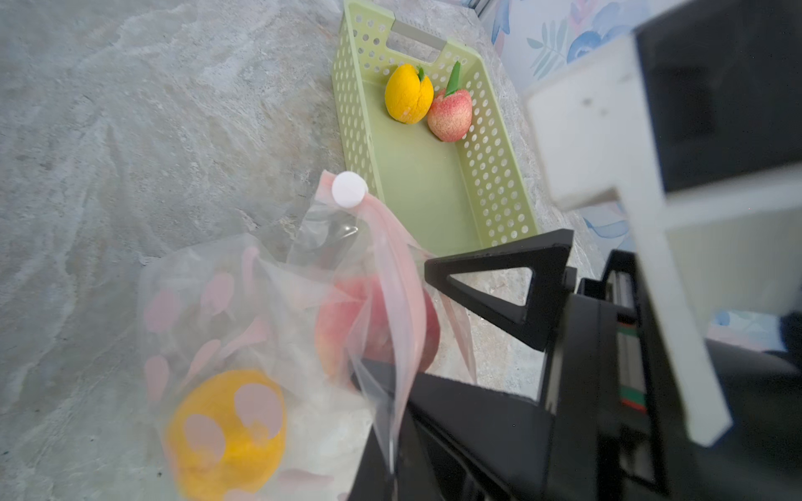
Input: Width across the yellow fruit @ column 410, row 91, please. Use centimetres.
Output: Roughly 6.3 cm.
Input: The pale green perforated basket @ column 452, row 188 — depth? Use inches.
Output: Roughly 16.3 in.
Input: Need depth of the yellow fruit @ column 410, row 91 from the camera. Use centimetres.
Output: Roughly 36.0 cm.
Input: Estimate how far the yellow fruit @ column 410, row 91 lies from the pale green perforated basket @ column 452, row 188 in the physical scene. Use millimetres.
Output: Roughly 135 mm.
